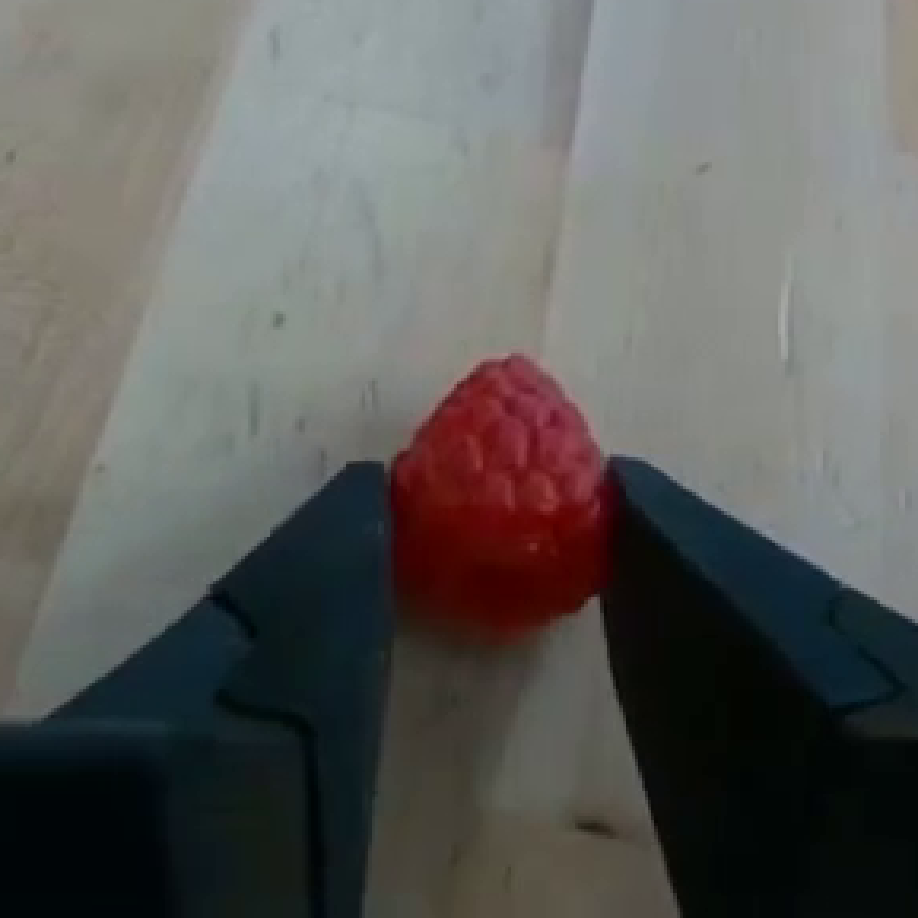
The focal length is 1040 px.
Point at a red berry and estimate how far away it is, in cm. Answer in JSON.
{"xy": [503, 516], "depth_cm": 9.7}
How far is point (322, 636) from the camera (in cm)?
6.9
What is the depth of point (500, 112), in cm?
13.7
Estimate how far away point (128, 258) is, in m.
0.122
